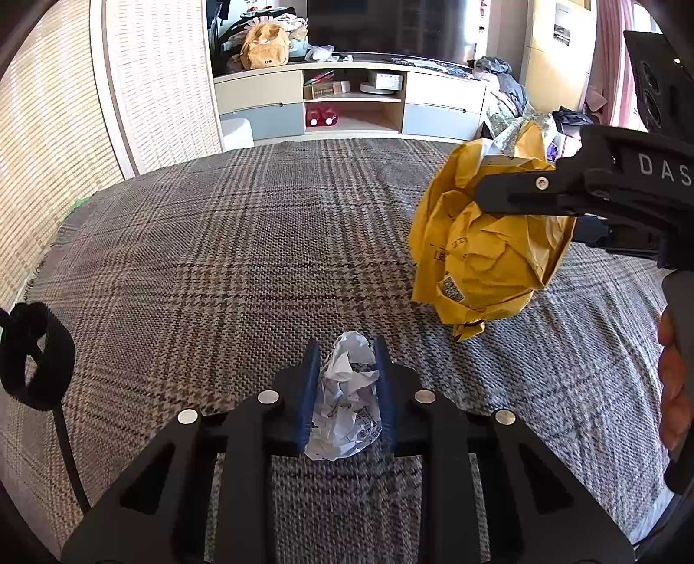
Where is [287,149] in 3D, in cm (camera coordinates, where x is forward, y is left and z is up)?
(31.9, 7.9, 17.2)

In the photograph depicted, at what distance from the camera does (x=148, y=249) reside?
19.5 centimetres

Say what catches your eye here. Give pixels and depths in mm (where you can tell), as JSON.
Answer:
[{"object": "black strap", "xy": [35, 356]}, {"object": "crumpled white paper ball", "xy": [347, 399], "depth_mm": 99}, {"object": "plaid tablecloth", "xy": [217, 260], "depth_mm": 186}, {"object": "TV cabinet", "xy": [347, 104], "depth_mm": 1258}]

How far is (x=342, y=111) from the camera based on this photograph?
4.229 feet

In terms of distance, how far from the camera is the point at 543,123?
102.3cm

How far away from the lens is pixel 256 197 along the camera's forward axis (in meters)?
0.241

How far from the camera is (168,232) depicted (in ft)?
0.691

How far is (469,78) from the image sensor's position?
3.189 ft

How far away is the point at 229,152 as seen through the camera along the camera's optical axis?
1.074ft

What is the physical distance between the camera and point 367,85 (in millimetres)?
1127

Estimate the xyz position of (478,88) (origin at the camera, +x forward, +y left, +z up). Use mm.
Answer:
(1015, -691, 1008)

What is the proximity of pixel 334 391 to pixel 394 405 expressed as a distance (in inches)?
1.25

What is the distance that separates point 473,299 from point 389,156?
10.10 inches

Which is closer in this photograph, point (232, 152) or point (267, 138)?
point (232, 152)

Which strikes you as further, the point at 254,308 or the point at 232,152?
the point at 232,152

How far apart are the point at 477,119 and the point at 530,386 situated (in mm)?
1540

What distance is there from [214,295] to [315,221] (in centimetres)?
10.0
